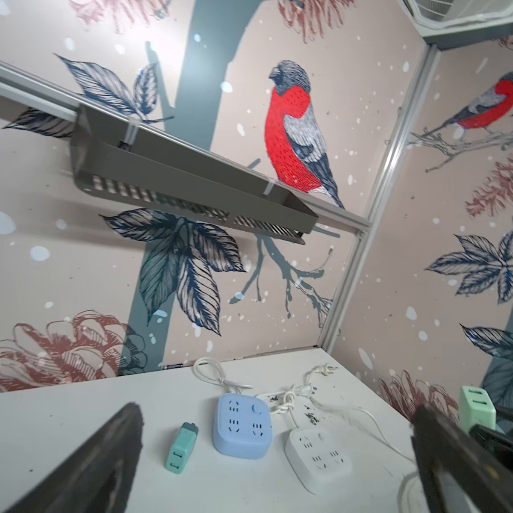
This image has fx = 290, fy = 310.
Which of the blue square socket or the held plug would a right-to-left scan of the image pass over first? the held plug
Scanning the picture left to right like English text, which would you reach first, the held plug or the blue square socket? the blue square socket
